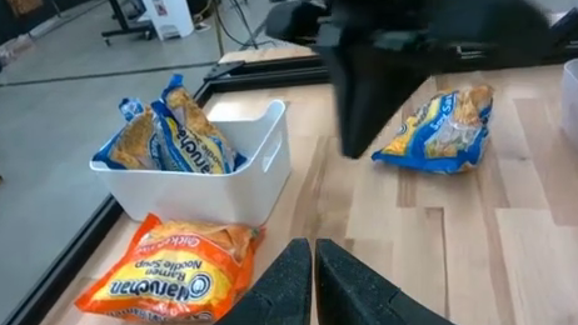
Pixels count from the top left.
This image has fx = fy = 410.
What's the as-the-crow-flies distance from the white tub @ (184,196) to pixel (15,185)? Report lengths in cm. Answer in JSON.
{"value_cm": 247.1}

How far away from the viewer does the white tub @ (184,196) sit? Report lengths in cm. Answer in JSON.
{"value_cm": 39.1}

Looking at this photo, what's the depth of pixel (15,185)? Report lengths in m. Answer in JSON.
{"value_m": 2.333}

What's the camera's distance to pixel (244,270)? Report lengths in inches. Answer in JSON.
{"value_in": 13.8}

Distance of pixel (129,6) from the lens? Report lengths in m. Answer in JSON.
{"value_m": 4.468}

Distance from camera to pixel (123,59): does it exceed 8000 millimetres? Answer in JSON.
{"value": false}

